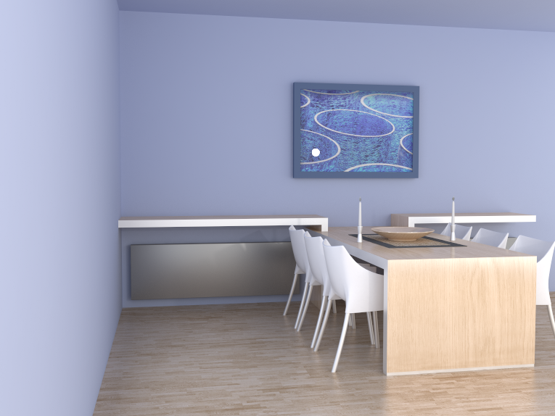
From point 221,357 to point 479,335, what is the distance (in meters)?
1.69

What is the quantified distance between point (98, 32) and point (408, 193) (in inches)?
142

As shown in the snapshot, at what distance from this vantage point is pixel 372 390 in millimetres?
3691

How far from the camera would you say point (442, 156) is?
6.42 meters

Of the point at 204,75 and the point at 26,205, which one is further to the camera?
the point at 204,75

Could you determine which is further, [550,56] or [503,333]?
[550,56]

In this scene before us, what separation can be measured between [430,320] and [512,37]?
378cm

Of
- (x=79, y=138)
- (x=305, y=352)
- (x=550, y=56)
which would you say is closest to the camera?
(x=79, y=138)

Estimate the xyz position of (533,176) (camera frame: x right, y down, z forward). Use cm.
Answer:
(265, -33, 661)

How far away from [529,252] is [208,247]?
2812 millimetres

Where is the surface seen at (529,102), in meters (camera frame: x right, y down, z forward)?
(2.59, -1.08, 6.56)

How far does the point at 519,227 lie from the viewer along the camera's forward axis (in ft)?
21.7

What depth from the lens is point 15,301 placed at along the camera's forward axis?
1.59 meters

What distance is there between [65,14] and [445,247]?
3064mm

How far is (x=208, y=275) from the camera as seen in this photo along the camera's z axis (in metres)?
5.99

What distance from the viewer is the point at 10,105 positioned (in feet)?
5.09

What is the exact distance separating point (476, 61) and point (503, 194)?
1383 mm

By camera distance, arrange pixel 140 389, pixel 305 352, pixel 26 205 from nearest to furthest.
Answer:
pixel 26 205
pixel 140 389
pixel 305 352

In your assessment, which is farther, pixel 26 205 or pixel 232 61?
pixel 232 61

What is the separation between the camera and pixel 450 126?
642cm

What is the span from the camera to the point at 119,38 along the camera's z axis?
5.78 m

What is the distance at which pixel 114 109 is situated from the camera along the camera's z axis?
515 centimetres

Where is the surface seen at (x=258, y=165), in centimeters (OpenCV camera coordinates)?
(-18, -40, 609)
